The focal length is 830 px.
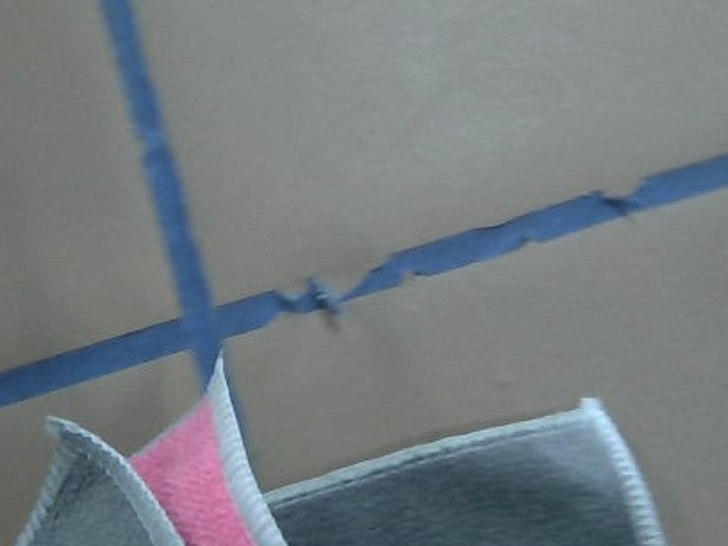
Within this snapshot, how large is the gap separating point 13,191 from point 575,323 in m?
0.178

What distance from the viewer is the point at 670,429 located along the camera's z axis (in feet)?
0.788

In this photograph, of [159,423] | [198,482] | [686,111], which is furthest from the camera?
[686,111]

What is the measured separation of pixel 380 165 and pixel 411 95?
0.99 inches

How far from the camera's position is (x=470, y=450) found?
0.776 feet

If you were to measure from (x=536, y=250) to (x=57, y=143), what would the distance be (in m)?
0.154

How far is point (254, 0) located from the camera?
10.91 inches

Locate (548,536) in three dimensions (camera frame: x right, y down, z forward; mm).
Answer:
(52, 74, 230)

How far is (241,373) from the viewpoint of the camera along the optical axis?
0.245 meters

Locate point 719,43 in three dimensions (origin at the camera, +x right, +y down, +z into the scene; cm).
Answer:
(11.2, -7.2, 27.0)

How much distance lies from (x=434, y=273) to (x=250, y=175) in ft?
0.214

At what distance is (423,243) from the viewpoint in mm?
256

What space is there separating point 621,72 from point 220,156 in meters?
0.129

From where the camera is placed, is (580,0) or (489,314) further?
(580,0)

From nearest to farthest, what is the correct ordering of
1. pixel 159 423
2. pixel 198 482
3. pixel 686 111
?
pixel 198 482 < pixel 159 423 < pixel 686 111

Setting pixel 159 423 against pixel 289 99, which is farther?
pixel 289 99

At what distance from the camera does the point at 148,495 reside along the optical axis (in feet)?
0.702

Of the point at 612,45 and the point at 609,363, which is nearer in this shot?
the point at 609,363

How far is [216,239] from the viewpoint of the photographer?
0.256 meters

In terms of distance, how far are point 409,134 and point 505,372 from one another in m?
0.080

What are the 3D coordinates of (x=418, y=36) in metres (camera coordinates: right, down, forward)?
(0.017, -0.075, 0.273)

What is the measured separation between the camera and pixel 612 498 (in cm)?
23.3

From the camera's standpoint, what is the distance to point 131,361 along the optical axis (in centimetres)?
24.6
